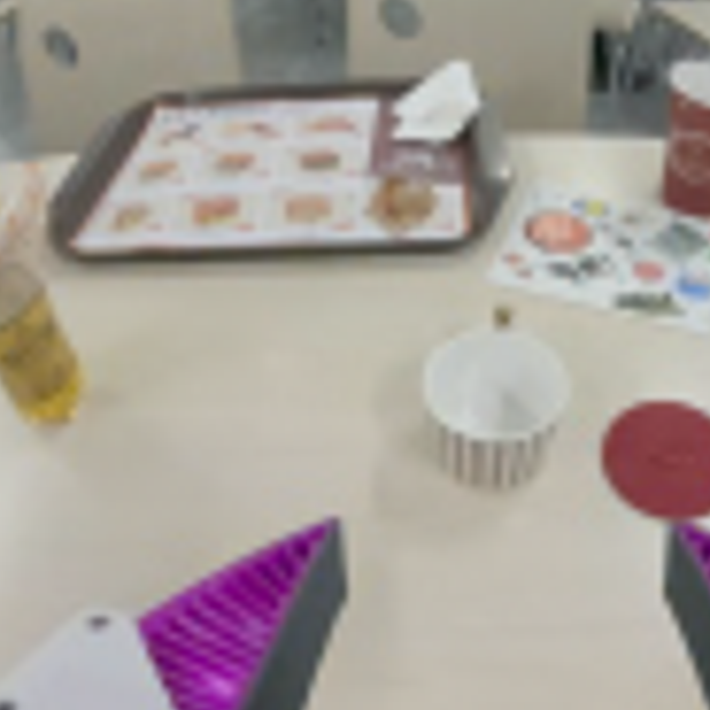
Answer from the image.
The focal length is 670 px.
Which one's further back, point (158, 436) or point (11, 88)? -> point (11, 88)
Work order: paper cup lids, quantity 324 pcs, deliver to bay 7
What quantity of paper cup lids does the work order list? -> The work order lists 324 pcs of paper cup lids.
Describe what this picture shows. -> A gripper with purple ridged fingers is over a pale table that holds a tray with a printed paper liner, a striped paper cup, a round red item, a red cup, a printed sheet and a container of yellow liquid.
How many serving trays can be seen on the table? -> There is one serving tray on the table.
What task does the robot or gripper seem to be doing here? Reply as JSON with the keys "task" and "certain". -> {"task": "handling or clearing items on a table after a meal", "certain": false}
